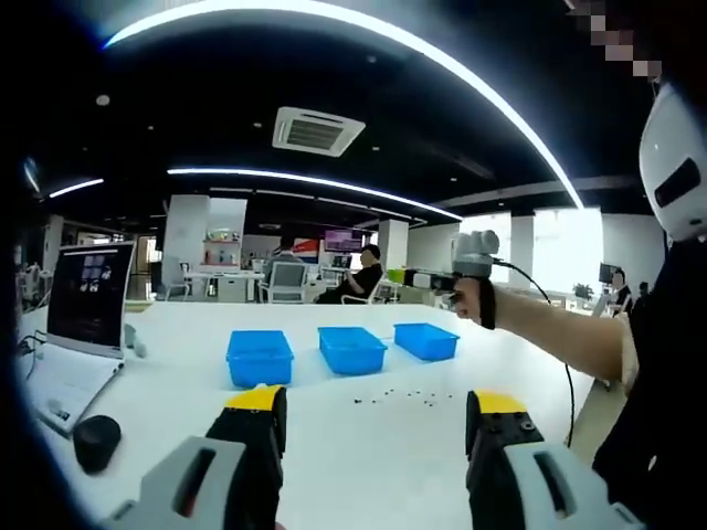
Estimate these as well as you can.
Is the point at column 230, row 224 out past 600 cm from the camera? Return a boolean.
False

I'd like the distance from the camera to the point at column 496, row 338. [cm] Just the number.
74.0

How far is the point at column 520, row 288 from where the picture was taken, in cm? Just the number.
398.2

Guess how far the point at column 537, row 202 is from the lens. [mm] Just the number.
3350

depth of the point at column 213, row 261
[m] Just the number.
3.276

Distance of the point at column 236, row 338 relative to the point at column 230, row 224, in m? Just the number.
3.888

